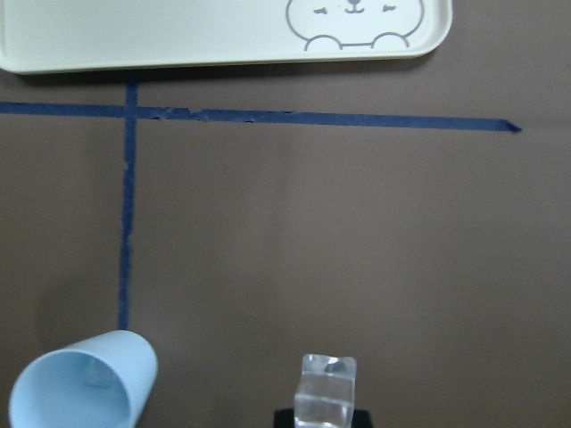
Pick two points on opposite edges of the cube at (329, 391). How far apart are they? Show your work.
Actual size ≈ 2.3 cm
Edge pixels: (297, 390), (354, 393)
Size in pixels = √((354 − 297)² + (393 − 390)²) = 57 px
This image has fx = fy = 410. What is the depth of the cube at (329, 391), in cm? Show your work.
Distance from the camera = focal length × actual size / size in pixels = 410 × 2.3 / 57 = 16.5 cm
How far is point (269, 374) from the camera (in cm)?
33.7
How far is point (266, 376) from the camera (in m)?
0.337
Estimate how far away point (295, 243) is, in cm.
33.8
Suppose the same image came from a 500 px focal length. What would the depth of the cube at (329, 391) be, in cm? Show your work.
Distance from the camera = focal length × actual size / size in pixels = 500 × 2.3 / 57 = 20.2 cm
